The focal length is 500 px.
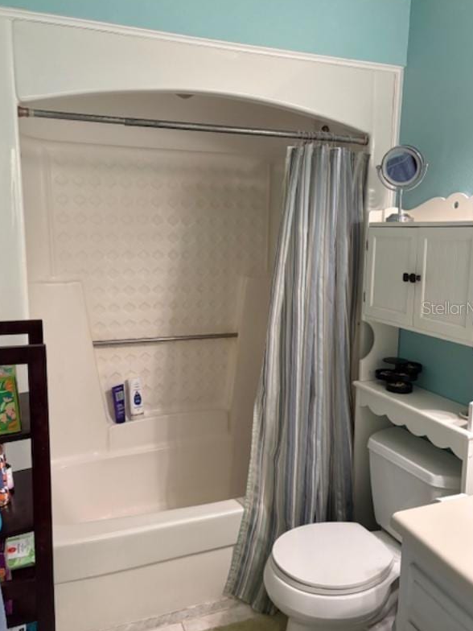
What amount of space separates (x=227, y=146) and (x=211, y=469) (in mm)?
1856

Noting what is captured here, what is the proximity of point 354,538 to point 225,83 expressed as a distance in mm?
1762

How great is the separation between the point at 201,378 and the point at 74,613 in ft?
4.60

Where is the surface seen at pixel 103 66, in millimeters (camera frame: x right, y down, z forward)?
(-474, -886, 1786)

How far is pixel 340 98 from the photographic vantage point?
2108mm

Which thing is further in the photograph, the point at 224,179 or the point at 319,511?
the point at 224,179

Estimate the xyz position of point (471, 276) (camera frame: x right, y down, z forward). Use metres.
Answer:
(0.74, -0.12, 1.59)

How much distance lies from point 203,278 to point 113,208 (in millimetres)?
642

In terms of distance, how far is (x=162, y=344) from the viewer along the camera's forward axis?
2.92 meters

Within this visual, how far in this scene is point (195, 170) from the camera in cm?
285

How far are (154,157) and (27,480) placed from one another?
5.93 ft

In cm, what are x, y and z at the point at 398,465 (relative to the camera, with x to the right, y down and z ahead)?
(61, 57, 191)

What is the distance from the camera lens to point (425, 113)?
6.75 feet

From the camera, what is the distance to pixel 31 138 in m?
2.48

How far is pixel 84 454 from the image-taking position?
2.68 meters

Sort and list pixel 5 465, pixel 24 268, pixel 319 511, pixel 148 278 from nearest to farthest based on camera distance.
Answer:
pixel 5 465 → pixel 24 268 → pixel 319 511 → pixel 148 278

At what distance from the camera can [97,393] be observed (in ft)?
8.95

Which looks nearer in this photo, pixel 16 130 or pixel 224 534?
pixel 16 130

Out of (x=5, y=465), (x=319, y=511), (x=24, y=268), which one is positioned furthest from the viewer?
(x=319, y=511)

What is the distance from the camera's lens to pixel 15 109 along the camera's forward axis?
1.71m

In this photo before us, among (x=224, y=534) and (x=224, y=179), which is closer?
(x=224, y=534)

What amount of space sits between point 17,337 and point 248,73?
1.32 metres

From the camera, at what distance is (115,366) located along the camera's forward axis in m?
2.84
